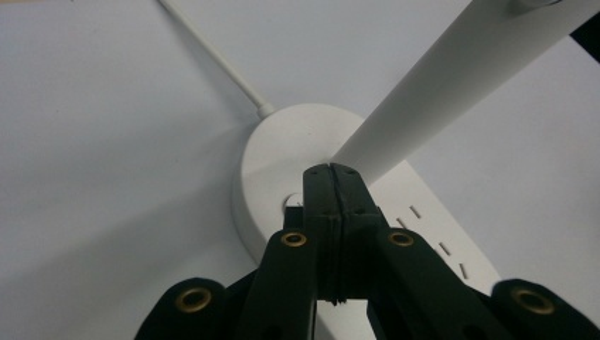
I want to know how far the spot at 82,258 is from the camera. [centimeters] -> roughly 13.1 centimeters
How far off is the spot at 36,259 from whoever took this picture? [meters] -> roughly 0.126 meters
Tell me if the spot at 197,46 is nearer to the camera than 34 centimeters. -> yes
